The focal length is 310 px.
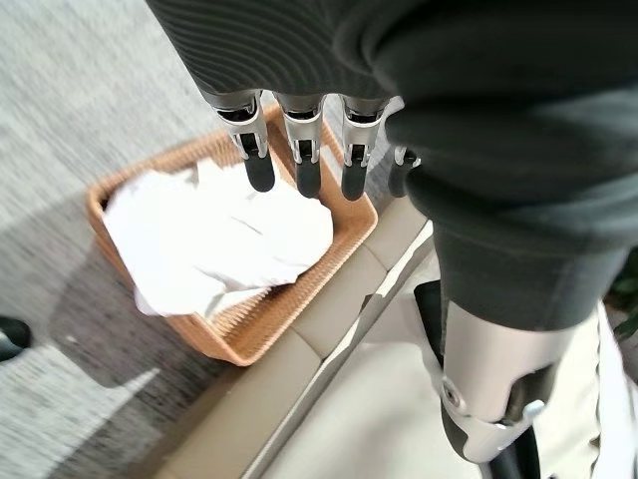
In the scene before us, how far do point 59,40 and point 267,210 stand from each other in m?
0.440

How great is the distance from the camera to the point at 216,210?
0.439 metres

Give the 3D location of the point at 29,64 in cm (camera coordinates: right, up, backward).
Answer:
(-46.4, 30.3, -48.3)

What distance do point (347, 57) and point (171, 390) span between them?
0.629 metres

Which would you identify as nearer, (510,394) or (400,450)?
(510,394)

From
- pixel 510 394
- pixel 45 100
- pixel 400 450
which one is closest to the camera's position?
pixel 510 394

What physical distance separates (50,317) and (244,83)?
1.834 ft

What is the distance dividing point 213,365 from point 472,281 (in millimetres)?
630

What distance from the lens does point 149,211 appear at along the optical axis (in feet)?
1.137

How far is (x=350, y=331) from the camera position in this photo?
51.9 cm

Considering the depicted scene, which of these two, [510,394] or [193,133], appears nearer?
[510,394]

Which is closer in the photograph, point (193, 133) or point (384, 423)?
point (384, 423)

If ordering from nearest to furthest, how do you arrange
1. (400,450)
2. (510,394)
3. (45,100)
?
(510,394) < (400,450) < (45,100)

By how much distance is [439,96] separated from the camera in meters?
0.056

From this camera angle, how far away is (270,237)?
1.696 feet

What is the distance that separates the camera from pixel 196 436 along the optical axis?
0.374m

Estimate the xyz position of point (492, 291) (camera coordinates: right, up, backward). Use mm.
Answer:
(34, -7, -64)

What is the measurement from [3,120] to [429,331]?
2.326 feet

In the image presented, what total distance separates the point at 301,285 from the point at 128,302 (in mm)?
293

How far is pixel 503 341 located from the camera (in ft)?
0.222

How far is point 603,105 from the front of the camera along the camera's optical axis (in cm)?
4.4

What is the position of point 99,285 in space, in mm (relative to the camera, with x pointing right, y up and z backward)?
(-367, -45, -510)

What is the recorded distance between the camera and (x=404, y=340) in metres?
0.476
